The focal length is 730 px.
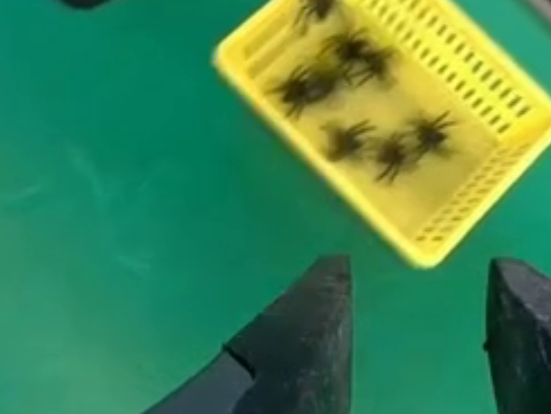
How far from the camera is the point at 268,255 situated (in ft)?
1.335

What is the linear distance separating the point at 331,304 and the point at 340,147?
33.0cm

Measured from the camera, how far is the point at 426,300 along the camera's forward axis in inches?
15.99

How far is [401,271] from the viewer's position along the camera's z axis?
0.408 meters

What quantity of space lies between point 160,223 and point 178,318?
51 mm

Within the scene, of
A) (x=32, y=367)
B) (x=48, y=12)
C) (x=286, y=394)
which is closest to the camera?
(x=286, y=394)

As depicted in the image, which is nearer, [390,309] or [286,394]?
[286,394]

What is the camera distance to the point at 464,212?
369 mm

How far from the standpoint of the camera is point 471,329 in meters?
0.404

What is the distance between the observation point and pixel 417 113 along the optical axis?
0.420 metres

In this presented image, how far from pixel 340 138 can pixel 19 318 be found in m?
0.193

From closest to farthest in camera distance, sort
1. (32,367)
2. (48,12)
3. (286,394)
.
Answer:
(286,394), (32,367), (48,12)

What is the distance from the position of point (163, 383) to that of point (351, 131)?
0.168 meters

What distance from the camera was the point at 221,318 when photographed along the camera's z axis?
40.0 cm

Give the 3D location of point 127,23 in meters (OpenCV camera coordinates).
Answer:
(-0.083, -0.105, 0.428)

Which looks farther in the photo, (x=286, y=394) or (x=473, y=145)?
(x=473, y=145)

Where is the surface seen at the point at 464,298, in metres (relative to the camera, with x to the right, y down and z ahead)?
(0.107, 0.051, 0.407)

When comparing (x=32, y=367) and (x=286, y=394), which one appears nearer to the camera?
(x=286, y=394)

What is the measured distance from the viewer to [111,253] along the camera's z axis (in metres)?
0.404

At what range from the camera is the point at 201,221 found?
409 mm

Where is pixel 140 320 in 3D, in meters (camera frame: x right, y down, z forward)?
(-0.069, 0.059, 0.398)

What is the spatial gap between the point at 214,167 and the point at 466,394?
0.612 feet

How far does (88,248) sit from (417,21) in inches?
8.52
